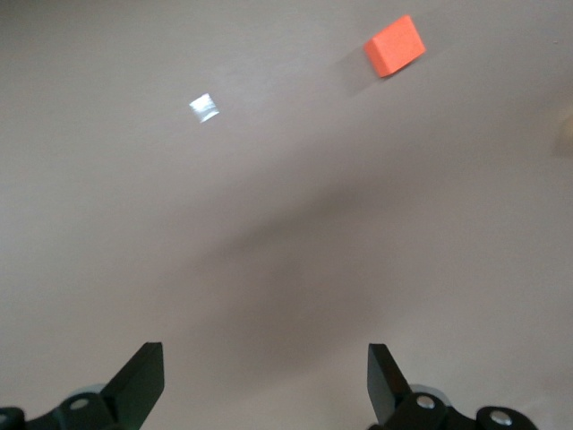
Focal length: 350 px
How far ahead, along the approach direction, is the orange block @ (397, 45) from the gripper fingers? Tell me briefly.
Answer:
Around 286 millimetres to go.
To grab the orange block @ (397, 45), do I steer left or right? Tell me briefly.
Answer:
Hmm, right.
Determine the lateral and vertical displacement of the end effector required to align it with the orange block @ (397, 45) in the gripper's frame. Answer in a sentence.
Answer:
Move the gripper 143 millimetres right and 253 millimetres up.
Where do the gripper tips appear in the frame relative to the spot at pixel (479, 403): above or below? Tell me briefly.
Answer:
The gripper tips appear above the spot at pixel (479, 403) in the frame.
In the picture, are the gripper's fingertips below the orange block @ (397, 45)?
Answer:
Yes.
